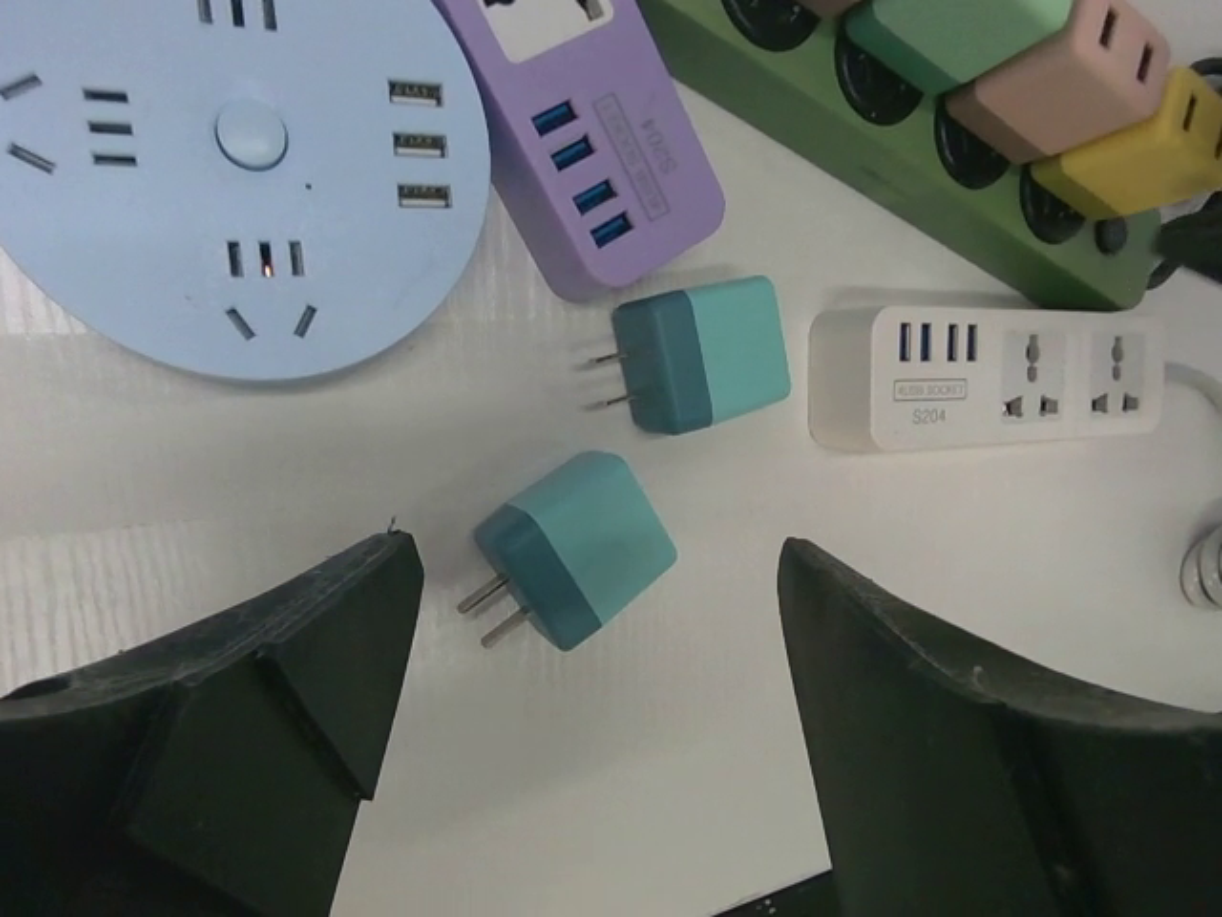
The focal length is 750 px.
- i wonder if the white power strip at (905,377) is wider than 7.4 cm
- no
- How long would a straight line from the white power strip at (905,377) to the green power strip at (898,151) be?
- 7.3 cm
